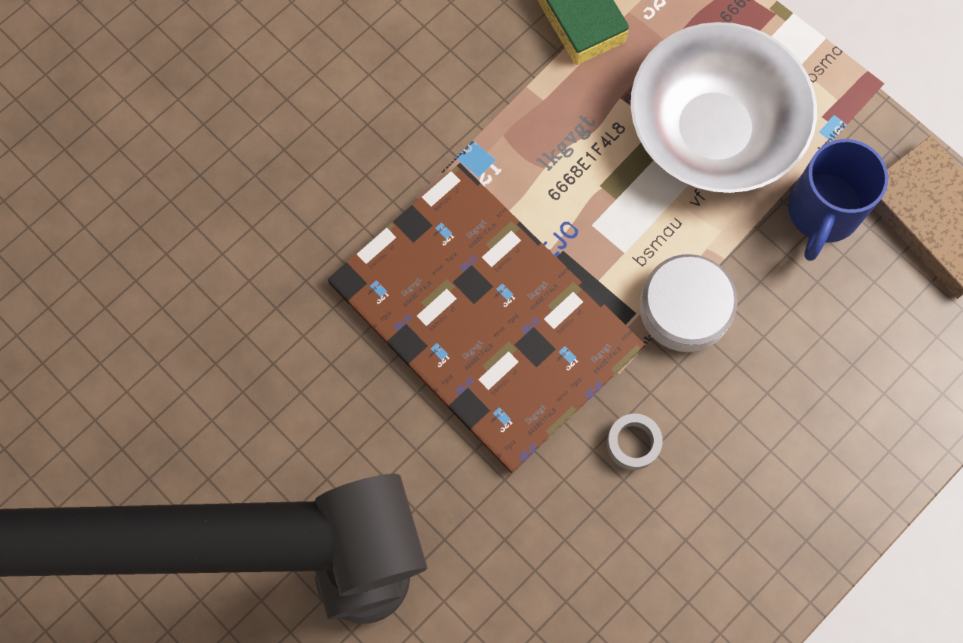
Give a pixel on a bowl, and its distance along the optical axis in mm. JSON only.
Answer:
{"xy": [724, 107], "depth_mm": 1191}

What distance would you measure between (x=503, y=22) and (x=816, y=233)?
36.8 centimetres

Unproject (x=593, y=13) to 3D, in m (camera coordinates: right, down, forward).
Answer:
(0.107, -0.296, 1.189)

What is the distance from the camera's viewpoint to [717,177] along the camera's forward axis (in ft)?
3.820

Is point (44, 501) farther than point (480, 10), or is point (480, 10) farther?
point (480, 10)

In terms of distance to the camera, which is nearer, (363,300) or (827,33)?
(363,300)

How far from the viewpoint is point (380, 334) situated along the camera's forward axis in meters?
1.123

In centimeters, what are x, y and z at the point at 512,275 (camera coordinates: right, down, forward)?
(2.9, -4.2, 113.5)

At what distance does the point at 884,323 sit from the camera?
113.7cm

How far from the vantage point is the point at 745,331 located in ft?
3.726

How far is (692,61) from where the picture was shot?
1190 millimetres

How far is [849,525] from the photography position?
1.087 m

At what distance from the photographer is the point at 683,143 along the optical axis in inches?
46.50

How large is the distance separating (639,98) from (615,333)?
22.6 cm

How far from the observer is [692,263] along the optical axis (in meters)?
1.116

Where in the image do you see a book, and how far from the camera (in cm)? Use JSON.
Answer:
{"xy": [486, 316], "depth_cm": 112.4}

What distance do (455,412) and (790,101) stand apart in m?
0.434

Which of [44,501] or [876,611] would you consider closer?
[44,501]

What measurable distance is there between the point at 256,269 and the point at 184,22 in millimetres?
270
